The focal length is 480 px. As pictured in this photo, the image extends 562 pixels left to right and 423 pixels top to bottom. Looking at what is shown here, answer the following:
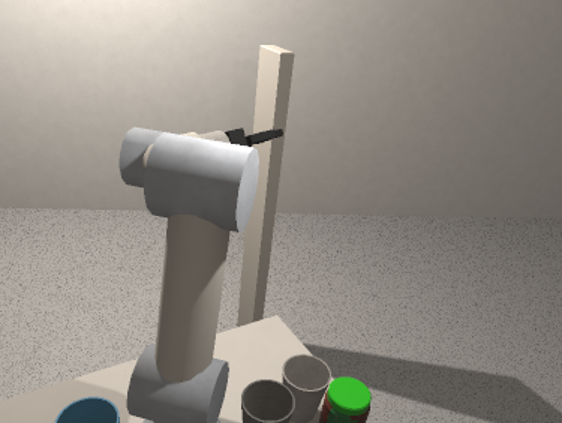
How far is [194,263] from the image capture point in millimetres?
563

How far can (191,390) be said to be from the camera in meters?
0.588

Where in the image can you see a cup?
(269, 408)

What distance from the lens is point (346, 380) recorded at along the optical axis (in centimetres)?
70.2

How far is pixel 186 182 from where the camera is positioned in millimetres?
534

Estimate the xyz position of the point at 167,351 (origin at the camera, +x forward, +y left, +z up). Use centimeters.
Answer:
(58.9, 14.7, -18.0)

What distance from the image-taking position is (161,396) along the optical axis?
0.590m

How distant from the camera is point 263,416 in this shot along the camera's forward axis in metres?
0.739

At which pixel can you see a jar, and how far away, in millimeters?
(342, 420), 663 millimeters

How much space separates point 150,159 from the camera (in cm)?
54.2

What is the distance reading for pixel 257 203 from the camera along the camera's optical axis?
181.0 cm
